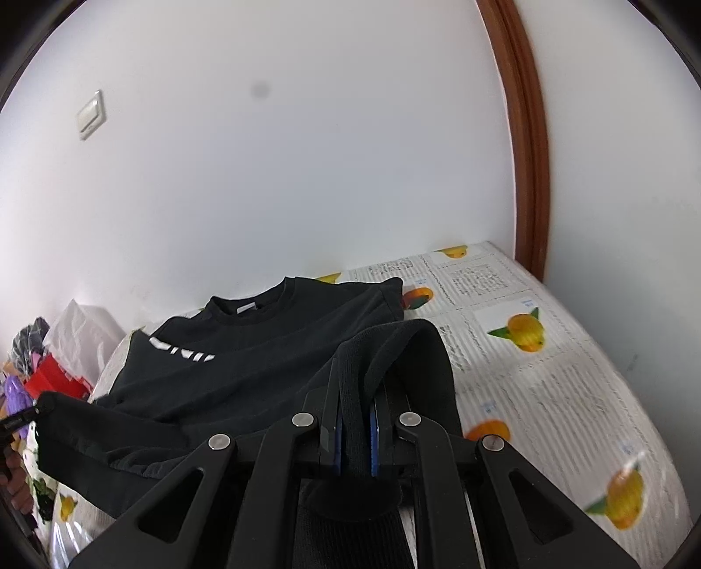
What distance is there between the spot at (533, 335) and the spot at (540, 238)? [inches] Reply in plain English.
A string stretched from the spot at (533, 335) to the spot at (540, 238) would measure 11.1 in.

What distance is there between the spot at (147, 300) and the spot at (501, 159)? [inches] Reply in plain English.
A string stretched from the spot at (147, 300) to the spot at (501, 159) would measure 32.0 in.

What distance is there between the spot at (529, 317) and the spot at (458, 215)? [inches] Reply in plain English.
A string stretched from the spot at (529, 317) to the spot at (458, 215) would measure 9.8 in.

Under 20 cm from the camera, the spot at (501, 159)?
nope

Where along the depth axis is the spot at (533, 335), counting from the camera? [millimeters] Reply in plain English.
Along the camera's viewing axis, the spot at (533, 335) is 280 mm out.

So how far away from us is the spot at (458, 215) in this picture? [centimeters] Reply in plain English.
From the lens, the spot at (458, 215) is about 46.9 cm away.

